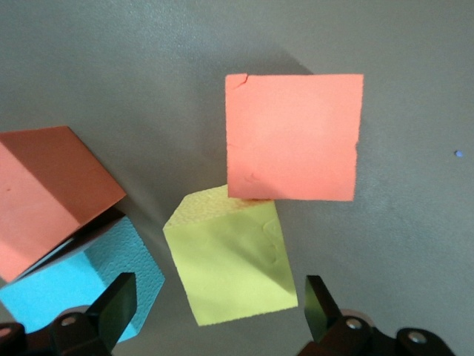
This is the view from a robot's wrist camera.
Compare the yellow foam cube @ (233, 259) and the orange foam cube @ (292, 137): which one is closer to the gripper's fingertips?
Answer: yellow foam cube
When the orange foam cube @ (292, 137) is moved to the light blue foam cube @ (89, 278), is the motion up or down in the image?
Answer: down
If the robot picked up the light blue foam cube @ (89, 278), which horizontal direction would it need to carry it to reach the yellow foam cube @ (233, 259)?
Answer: right
